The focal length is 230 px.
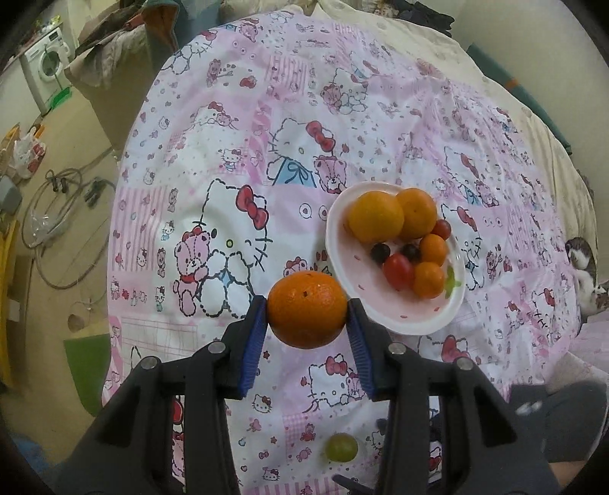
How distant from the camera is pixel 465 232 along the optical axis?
0.968ft

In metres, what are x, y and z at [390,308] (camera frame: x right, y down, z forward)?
(0.090, 0.068, 0.232)

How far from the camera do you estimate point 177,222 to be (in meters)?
0.214

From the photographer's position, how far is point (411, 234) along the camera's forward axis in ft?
0.868

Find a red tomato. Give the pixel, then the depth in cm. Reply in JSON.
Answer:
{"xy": [398, 271], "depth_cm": 23.7}

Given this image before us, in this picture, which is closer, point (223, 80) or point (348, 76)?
point (223, 80)

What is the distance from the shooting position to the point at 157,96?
22.4 cm

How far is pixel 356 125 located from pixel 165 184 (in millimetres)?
285

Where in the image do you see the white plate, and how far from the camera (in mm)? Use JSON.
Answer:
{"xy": [404, 316], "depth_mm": 227}

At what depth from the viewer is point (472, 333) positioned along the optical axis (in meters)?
0.233

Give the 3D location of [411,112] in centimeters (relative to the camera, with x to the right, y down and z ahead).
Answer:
(20.7, -25.8, 37.4)

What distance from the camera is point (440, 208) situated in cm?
31.0

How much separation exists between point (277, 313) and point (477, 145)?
0.569 meters

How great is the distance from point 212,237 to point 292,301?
0.463ft

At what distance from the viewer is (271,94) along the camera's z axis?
0.322 metres

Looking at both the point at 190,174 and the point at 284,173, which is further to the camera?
the point at 284,173

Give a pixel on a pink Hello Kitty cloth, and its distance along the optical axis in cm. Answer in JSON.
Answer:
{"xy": [244, 213], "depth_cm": 22.5}

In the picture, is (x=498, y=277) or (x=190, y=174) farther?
(x=498, y=277)

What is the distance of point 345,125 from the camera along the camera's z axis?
330 millimetres

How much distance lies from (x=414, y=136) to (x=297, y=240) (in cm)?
30.4
